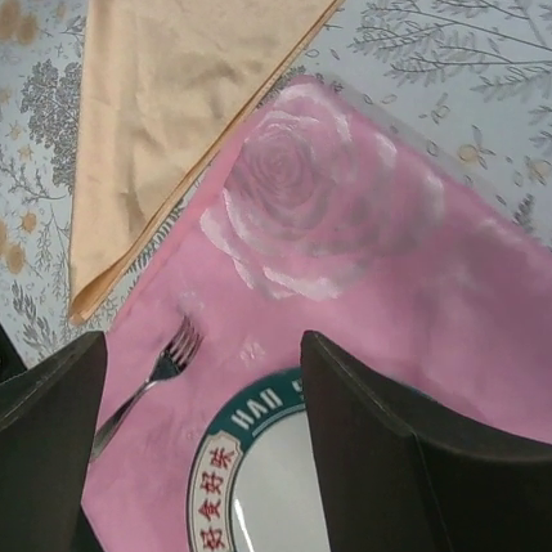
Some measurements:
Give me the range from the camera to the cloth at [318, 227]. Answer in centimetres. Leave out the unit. 28.7
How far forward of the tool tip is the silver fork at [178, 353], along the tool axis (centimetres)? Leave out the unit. 10.7
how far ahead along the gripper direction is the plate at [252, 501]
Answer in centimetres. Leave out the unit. 1.2
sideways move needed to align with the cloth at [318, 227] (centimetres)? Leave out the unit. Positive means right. 6.4
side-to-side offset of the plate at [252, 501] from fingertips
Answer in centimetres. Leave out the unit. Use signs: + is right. 3.0
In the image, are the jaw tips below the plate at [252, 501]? no
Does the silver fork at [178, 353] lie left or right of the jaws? left
